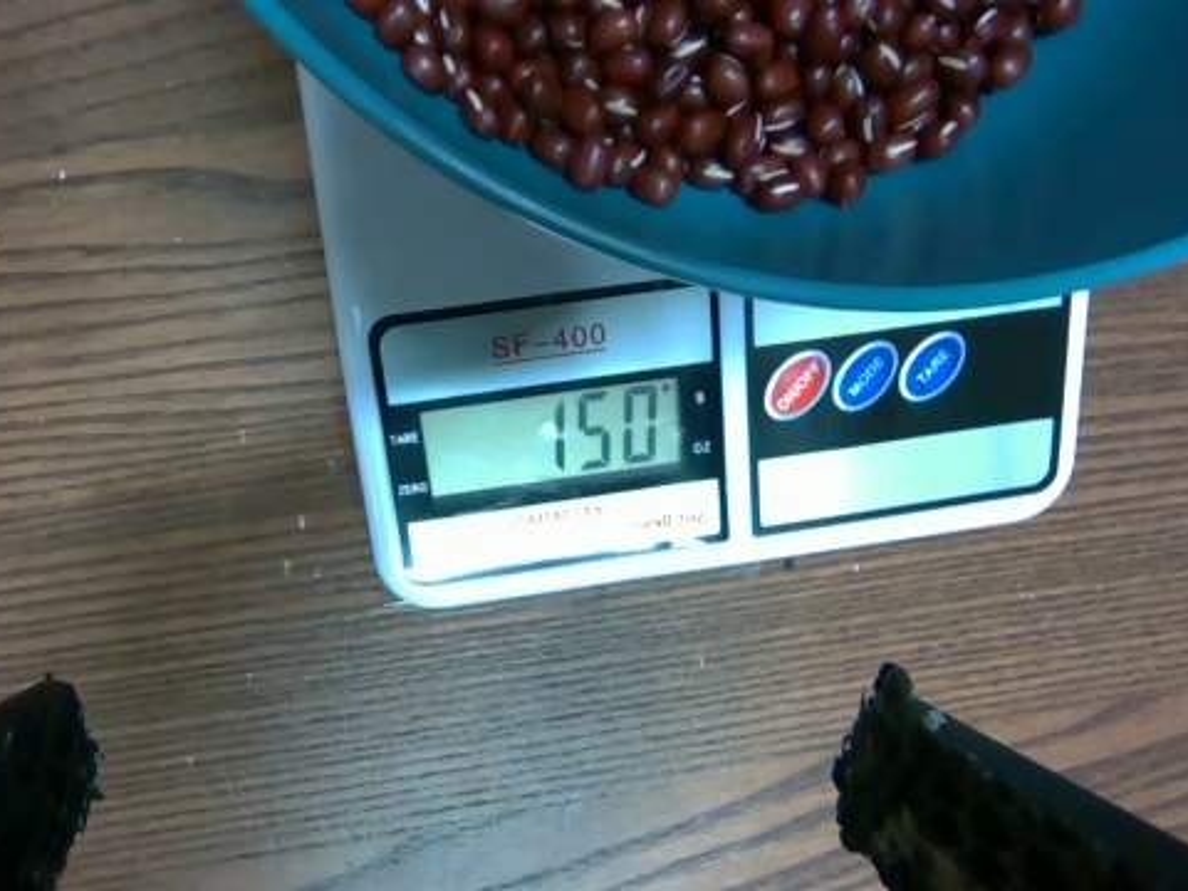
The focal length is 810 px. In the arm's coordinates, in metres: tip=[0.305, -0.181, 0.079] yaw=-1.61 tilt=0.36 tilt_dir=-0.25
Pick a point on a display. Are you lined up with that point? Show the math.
Display: at (550, 436)
Where the gripper would land: (453, 574)
Offset right in the picture ≈ 0.019 m
Offset up in the picture ≈ 0.029 m
Picture right, in the arm's axes = (cos(yaw), sin(yaw)) = (cos(-1.61), sin(-1.61)) = (-0.039, -0.999)
Picture up, in the arm's axes = (-sin(yaw), cos(yaw)) = (0.999, -0.039)
Move = offset right · picture right + offset up · picture up = 0.019 · (-0.039, -0.999) + 0.029 · (0.999, -0.039) = (0.028, -0.020) m
Target = tip + move = (0.305, -0.181) + (0.028, -0.020) = (0.333, -0.201) m
Distance to move = √(0.028² + (-0.020)²) = 0.034 m
Lined up (within 0.02 m)? 0.034 ≥ 0.02, so no
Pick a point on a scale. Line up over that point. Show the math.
Scale: at (627, 424)
Where the gripper would land: (453, 574)
Offset right in the picture ≈ 0.035 m
Offset up in the picture ≈ 0.031 m
Picture right, in the arm's axes = (cos(yaw), sin(yaw)) = (cos(-1.61), sin(-1.61)) = (-0.039, -0.999)
Picture up, in the arm's axes = (-sin(yaw), cos(yaw)) = (0.999, -0.039)
Move = offset right · picture right + offset up · picture up = 0.035 · (-0.039, -0.999) + 0.031 · (0.999, -0.039) = (0.030, -0.036) m
Target = tip + move = (0.305, -0.181) + (0.030, -0.036) = (0.335, -0.217) m
Distance to move = √(0.030² + (-0.036)²) = 0.047 m
Lined up before the move (within 0.02 m)? 0.047 ≥ 0.02, so no
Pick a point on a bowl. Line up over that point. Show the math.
Bowl: at (1107, 176)
Where the gripper would land: (453, 574)
Offset right in the picture ≈ 0.078 m
Offset up in the picture ≈ 0.067 m
Picture right, in the arm's axes = (cos(yaw), sin(yaw)) = (cos(-1.61), sin(-1.61)) = (-0.039, -0.999)
Picture up, in the arm's axes = (-sin(yaw), cos(yaw)) = (0.999, -0.039)
Move = offset right · picture right + offset up · picture up = 0.078 · (-0.039, -0.999) + 0.067 · (0.999, -0.039) = (0.064, -0.081) m
Target = tip + move = (0.305, -0.181) + (0.064, -0.081) = (0.369, -0.262) m
Distance to move = √(0.064² + (-0.081)²) = 0.103 m
Lined up before the move (within 0.02 m)? 0.103 ≥ 0.02, so no
